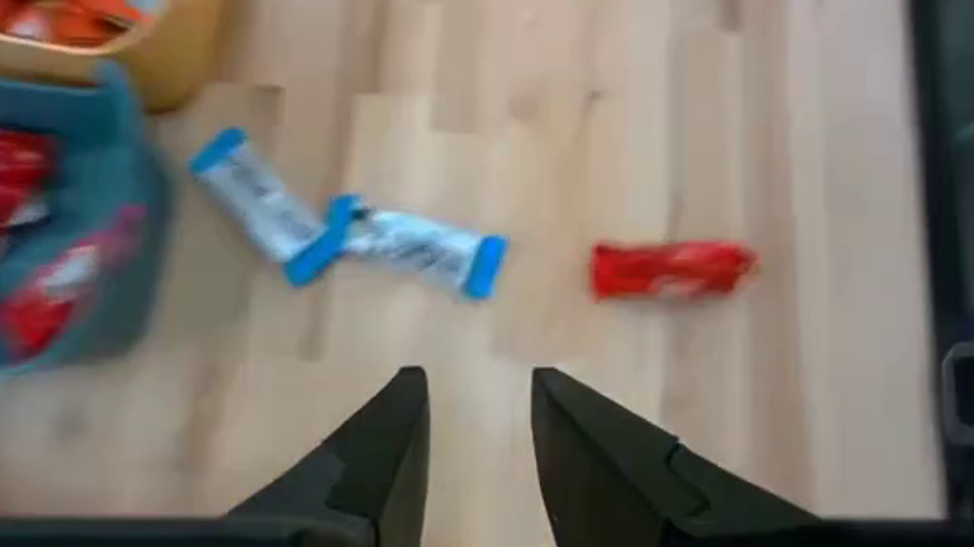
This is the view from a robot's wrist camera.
What offset, measured in the gripper's frame, separates the fingertips from the yellow bin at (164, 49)?
1) 13.8cm left; 6.5cm down; 21.5cm forward 2) 13.8cm right; 6.5cm up; 21.5cm forward 3) 13.8cm left; 6.5cm up; 21.5cm forward 4) 13.8cm right; 6.5cm down; 21.5cm forward
3
Find: distance between gripper tips and the red candy at (683, 269).
1) 10.5cm 2) 22.8cm
2
